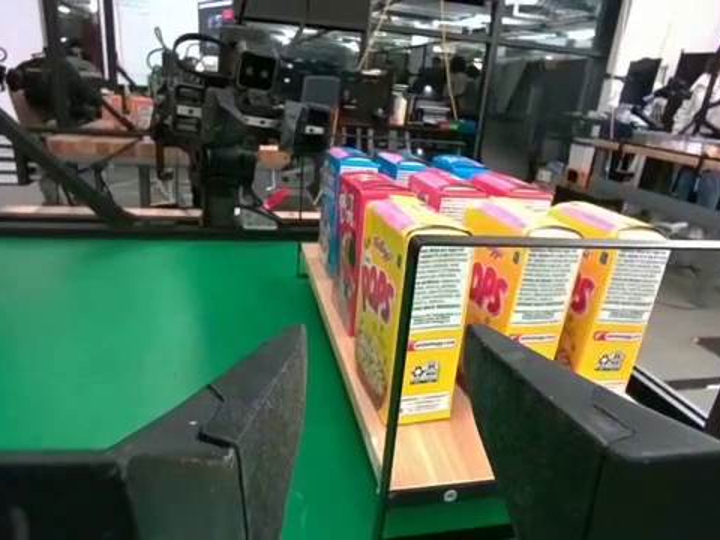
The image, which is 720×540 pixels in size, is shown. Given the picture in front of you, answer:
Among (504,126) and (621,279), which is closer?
(621,279)

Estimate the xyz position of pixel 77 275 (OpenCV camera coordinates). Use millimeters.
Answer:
(-317, 6, 538)

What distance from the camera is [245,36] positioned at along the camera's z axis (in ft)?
1.787

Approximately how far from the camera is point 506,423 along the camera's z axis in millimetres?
85

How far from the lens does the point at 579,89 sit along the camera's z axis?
12.623 ft

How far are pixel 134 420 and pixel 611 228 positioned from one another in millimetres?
329

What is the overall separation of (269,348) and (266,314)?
1.320ft

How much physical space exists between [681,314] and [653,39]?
8.687 ft

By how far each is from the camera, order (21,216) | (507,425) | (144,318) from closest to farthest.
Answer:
(507,425) → (144,318) → (21,216)

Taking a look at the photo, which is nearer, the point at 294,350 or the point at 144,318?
the point at 294,350

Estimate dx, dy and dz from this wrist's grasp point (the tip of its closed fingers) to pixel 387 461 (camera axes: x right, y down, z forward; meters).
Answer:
(0.005, 0.079, 0.138)

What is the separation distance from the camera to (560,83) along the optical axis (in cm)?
377.2

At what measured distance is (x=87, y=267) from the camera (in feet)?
1.830

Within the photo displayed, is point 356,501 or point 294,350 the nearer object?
point 294,350

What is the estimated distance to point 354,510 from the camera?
10.54 inches

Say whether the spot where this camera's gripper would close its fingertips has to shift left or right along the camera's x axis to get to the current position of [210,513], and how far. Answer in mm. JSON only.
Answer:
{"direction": "left", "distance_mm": 24}

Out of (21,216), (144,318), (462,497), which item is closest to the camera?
(462,497)

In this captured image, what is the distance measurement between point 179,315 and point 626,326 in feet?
1.245

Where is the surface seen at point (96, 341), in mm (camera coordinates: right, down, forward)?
(-228, 62, 418)

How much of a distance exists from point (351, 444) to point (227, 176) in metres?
0.487

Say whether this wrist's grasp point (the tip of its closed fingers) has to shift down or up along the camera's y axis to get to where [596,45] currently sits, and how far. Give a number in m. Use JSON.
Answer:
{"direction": "up", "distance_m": 1.920}

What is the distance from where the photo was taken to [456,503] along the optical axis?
0.857ft

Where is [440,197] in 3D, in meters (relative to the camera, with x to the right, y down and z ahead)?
(0.060, -0.055, 0.369)

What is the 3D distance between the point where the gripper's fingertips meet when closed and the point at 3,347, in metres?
0.422

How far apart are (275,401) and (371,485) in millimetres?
237

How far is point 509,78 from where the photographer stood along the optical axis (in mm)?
3618

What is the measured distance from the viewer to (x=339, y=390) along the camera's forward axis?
369 millimetres
